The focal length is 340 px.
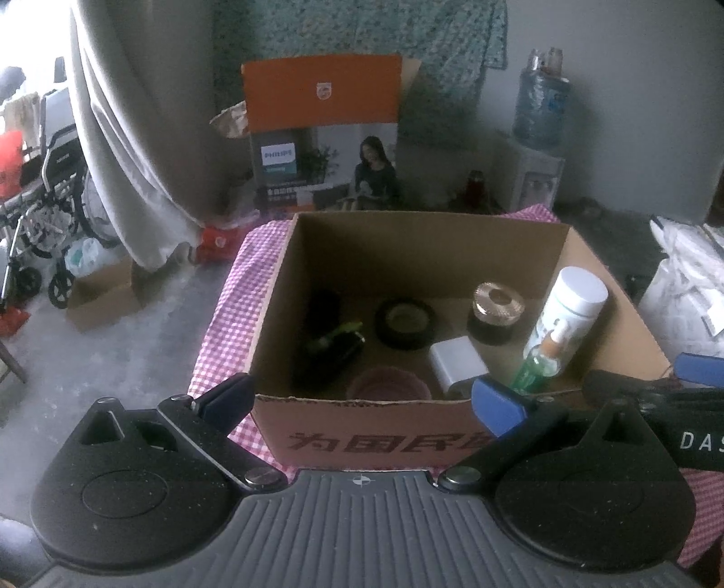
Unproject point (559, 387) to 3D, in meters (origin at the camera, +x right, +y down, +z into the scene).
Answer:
(0.197, 0.089, 0.293)

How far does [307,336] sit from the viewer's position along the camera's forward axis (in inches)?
13.24

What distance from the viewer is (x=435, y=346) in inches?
12.04

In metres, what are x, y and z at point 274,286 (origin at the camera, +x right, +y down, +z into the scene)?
(-0.065, -0.009, 0.241)

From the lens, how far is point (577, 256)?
1.034 ft

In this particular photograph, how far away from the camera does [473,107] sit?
4.570 feet

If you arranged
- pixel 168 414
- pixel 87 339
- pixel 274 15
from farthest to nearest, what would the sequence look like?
pixel 274 15, pixel 87 339, pixel 168 414

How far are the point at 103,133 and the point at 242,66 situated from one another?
545mm

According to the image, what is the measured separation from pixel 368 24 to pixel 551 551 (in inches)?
65.19

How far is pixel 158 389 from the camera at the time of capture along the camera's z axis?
0.820 m

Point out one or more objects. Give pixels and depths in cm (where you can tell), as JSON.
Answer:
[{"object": "open cardboard box", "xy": [271, 298], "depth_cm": 23.0}, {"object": "wheelchair", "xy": [49, 199]}, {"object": "water dispenser", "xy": [538, 140]}]

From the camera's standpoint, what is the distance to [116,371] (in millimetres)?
843

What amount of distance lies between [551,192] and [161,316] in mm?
1794

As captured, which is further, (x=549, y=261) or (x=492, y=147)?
(x=492, y=147)

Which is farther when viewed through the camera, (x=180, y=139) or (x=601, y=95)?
(x=601, y=95)

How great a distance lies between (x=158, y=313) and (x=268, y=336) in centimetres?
103.9

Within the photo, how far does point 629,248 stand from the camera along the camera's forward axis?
57.60 inches

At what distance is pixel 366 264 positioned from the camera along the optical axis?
1.199 feet
